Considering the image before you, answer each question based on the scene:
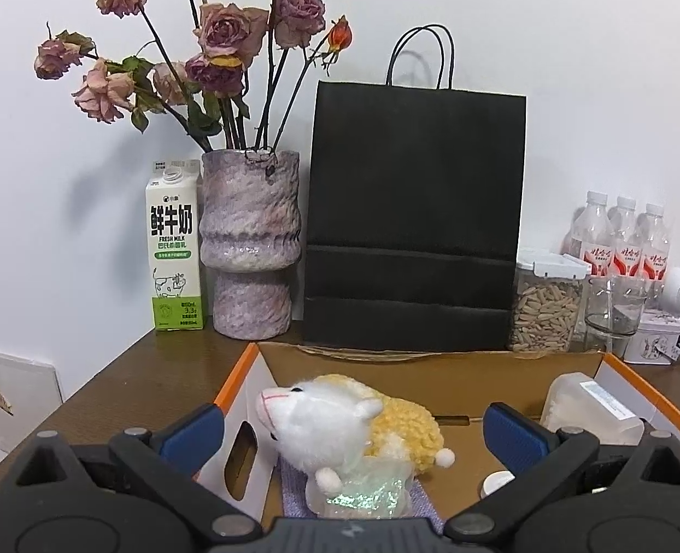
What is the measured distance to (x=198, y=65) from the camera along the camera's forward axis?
35.3 cm

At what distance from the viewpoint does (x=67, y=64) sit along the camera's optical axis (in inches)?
15.40

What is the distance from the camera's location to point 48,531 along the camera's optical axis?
0.04 m

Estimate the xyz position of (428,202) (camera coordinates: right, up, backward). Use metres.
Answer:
(0.103, 0.087, -0.467)

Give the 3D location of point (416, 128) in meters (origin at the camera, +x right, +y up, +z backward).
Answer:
(0.088, 0.174, -0.453)

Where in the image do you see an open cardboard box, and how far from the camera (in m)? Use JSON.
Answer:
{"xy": [429, 377], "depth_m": 0.339}

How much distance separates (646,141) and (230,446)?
0.72 metres

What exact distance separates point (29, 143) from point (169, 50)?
355 mm

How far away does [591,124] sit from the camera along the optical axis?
0.52 meters

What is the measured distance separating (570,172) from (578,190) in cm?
3.0

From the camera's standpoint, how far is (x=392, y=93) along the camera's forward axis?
450mm

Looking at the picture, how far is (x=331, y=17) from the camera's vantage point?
1.710ft

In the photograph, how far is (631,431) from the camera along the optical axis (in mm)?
222

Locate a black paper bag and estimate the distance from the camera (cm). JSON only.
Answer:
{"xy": [411, 212], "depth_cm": 47.2}

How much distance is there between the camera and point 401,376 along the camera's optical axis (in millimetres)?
340

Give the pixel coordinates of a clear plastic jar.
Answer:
(590, 412)

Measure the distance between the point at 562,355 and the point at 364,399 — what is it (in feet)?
0.74

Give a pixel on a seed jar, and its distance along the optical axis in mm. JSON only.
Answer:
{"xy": [546, 306], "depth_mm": 481}

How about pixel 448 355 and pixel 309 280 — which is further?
pixel 309 280

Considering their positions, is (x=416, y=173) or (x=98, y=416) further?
(x=416, y=173)

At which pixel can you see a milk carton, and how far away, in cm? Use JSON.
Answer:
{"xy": [174, 246], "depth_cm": 51.9}

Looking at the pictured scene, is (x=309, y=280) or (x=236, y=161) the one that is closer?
(x=236, y=161)

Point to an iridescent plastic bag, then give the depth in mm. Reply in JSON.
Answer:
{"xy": [363, 494], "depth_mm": 193}
